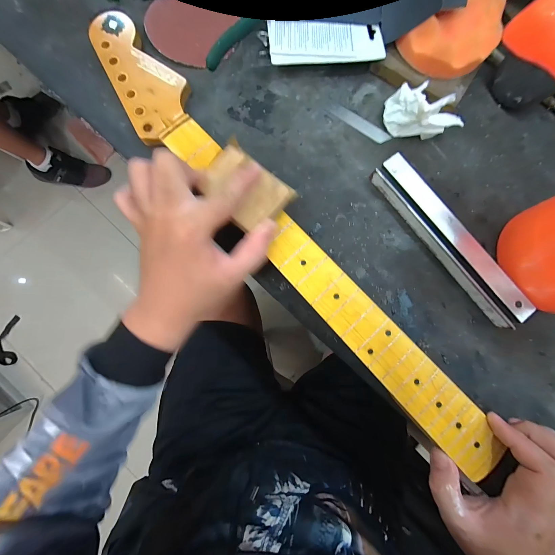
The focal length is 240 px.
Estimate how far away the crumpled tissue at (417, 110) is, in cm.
28.4
